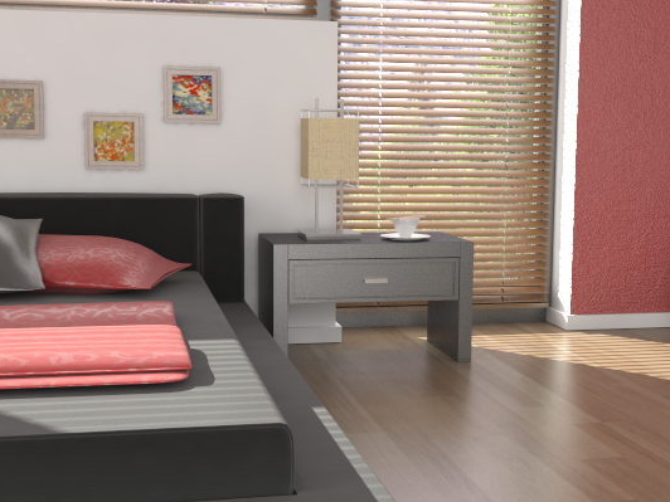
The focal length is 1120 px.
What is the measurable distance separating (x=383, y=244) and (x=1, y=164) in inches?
53.8

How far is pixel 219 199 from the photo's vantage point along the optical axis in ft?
12.9

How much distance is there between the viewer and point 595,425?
3.05 meters

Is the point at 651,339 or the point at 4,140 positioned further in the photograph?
the point at 651,339

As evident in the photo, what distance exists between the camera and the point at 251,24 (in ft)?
13.4

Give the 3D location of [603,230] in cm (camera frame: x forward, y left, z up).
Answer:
(454, -110, 8)

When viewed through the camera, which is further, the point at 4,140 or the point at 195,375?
the point at 4,140

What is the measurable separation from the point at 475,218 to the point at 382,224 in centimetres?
39

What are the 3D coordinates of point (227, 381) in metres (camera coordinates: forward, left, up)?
(2.20, 0.21, -0.26)

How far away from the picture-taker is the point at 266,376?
280 cm

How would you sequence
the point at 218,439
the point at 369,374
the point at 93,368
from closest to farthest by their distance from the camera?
the point at 218,439, the point at 93,368, the point at 369,374

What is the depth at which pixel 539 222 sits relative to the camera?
15.3ft

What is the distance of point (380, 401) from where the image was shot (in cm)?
332

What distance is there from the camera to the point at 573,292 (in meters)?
4.54

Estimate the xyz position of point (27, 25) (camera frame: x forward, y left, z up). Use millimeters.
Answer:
(3933, 1063, 779)

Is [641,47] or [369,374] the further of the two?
[641,47]

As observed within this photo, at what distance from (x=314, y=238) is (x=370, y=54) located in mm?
996

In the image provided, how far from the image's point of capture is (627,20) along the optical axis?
4454 millimetres

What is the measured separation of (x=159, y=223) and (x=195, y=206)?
0.45ft

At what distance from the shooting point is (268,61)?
410cm

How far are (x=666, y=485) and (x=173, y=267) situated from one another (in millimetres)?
1715

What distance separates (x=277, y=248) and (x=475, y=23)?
1472 mm

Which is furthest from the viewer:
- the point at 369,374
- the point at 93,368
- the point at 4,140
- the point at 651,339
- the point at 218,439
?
the point at 651,339
